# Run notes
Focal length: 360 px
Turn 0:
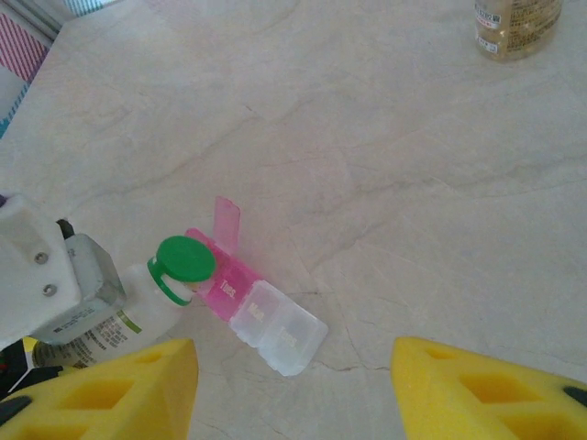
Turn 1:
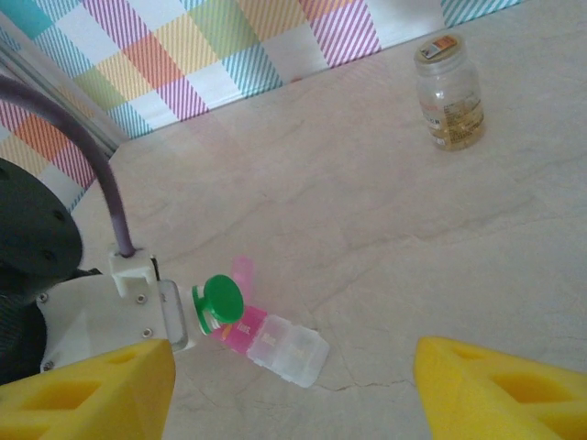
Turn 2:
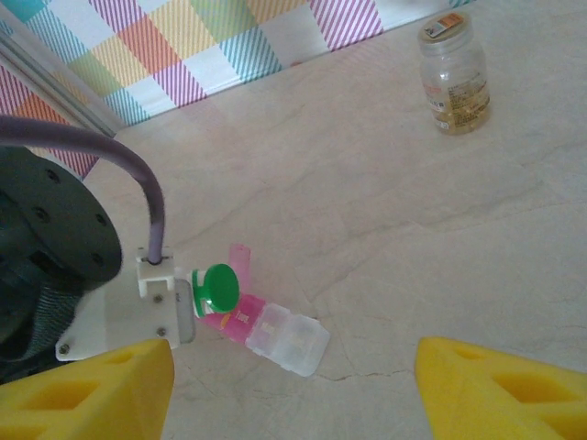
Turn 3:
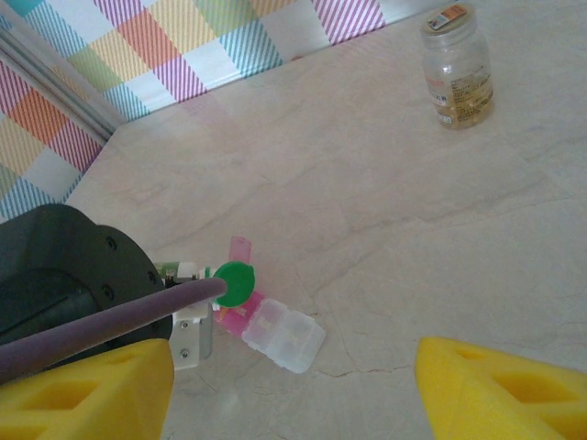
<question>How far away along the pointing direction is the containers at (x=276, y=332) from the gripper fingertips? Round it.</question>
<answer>That'd be 14 cm.</answer>
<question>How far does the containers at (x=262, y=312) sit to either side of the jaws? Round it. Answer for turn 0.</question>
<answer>About 2 cm left.</answer>
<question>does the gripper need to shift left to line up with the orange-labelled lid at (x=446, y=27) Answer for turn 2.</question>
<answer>no</answer>
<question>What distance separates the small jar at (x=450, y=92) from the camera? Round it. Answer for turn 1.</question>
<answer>30 cm from the camera.</answer>
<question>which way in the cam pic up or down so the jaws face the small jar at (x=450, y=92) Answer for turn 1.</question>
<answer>Up.</answer>
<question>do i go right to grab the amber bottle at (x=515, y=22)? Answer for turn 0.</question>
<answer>yes</answer>
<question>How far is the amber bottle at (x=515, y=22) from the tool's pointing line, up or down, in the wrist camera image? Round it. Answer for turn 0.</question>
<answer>About 9 cm up.</answer>
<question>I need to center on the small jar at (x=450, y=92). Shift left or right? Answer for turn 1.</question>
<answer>I'm going with right.</answer>
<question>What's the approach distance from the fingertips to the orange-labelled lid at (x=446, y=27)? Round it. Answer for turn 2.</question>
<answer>The orange-labelled lid at (x=446, y=27) is 25 cm ahead.</answer>
